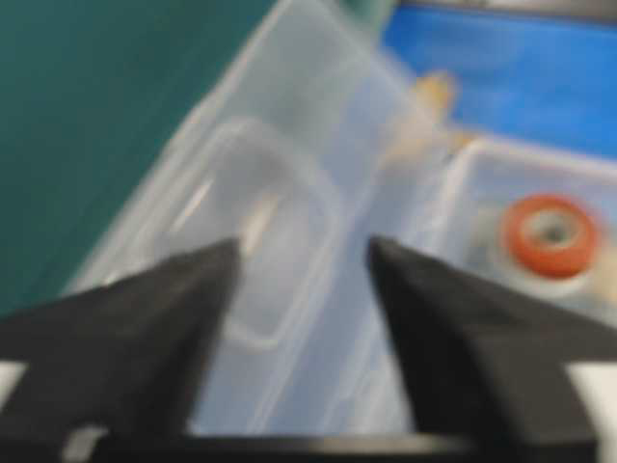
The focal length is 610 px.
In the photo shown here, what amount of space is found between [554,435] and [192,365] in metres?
0.08

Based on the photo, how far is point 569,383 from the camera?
87 millimetres

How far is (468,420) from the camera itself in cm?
9.2

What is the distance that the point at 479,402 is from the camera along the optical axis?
88 mm

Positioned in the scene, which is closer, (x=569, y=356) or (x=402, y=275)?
(x=569, y=356)

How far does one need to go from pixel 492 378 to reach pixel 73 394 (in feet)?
0.20

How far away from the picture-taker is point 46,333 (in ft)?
0.31

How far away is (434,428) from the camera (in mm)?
119

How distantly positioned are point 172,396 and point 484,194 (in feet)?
1.39

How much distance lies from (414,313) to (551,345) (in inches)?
1.43

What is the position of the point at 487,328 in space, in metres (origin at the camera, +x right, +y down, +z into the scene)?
(0.029, 0.016, 0.094)

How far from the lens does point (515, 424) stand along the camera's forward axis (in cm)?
8.3

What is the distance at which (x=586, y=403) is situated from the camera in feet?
0.27

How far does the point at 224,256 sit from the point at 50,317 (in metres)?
0.06

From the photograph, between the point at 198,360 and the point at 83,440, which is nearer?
the point at 83,440

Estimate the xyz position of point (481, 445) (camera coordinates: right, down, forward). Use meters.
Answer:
(0.026, 0.030, 0.086)

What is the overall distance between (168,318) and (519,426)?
0.06 meters

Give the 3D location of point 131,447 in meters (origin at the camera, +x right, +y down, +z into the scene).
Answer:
(-0.026, 0.034, 0.094)

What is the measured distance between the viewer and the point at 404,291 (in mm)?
129

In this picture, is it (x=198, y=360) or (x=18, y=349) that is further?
(x=198, y=360)

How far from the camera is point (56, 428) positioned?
8.6 cm
